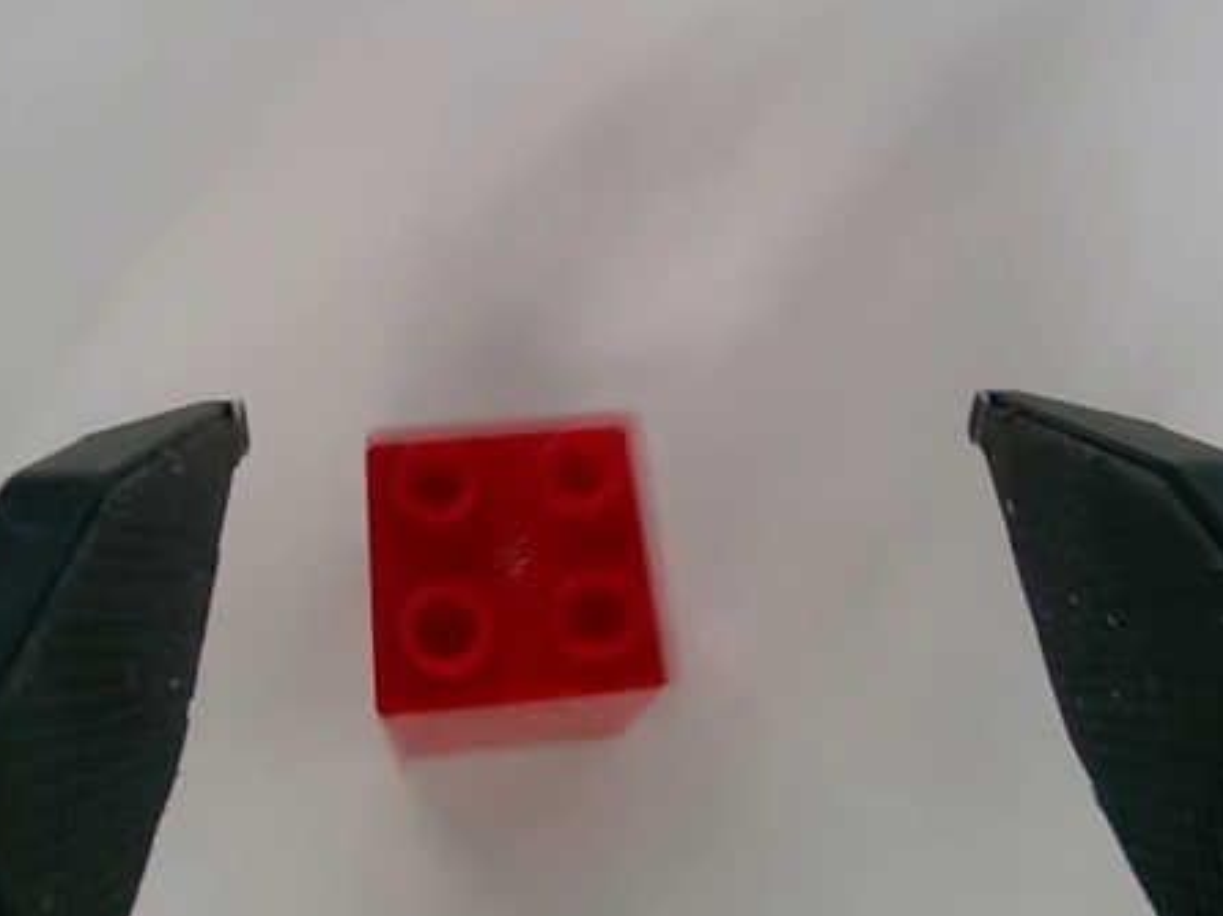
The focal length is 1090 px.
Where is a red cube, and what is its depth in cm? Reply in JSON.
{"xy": [511, 577], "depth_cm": 12.1}
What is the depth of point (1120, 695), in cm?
7.9
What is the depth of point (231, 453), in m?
0.103
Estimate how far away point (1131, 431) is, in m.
0.085
